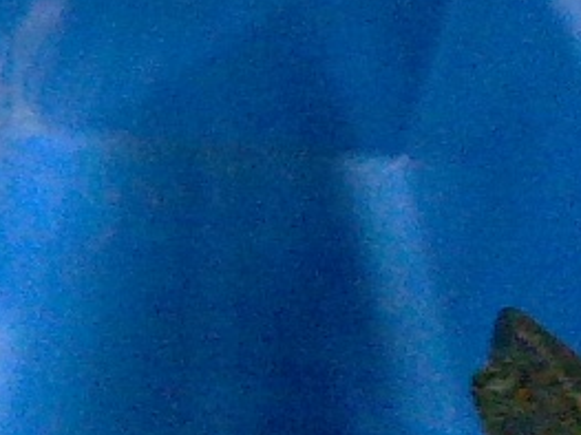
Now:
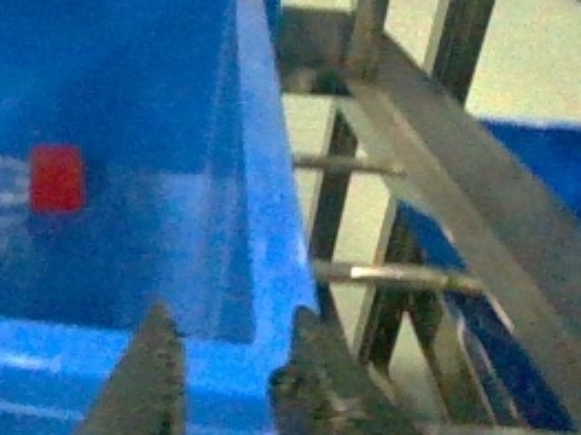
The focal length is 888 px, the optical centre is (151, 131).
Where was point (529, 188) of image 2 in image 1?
out of view
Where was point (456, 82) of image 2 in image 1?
out of view
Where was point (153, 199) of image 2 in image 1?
[345, 209]
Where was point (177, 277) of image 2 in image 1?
[415, 364]
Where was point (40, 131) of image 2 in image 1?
[178, 106]
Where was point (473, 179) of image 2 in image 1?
out of view
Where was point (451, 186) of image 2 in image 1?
out of view
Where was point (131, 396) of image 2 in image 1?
on the gripper
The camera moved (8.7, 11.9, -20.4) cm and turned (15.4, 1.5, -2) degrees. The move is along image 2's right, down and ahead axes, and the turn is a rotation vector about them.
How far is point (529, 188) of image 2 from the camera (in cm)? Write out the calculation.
In image 1: out of view, so can't triangulate
Depth by eye ≈ 65.2 cm
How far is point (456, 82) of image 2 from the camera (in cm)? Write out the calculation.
In image 1: out of view, so can't triangulate
Depth by eye ≈ 106.2 cm
